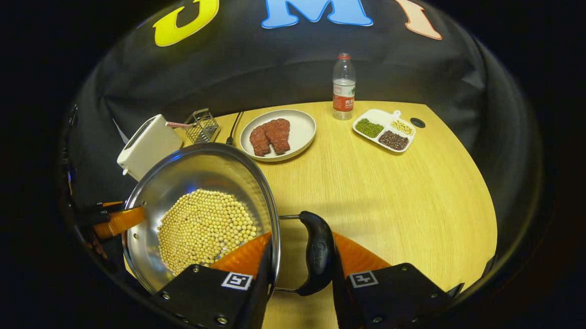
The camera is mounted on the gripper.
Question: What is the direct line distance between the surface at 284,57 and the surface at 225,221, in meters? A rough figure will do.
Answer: 0.53

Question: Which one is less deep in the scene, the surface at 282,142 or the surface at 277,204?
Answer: surface at 277,204

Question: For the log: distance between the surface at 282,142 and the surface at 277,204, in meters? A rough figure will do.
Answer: 0.18

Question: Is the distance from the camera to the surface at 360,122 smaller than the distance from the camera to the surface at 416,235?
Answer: No

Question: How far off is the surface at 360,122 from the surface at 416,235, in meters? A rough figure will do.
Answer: 0.36

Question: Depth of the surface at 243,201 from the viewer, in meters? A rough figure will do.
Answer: 0.19

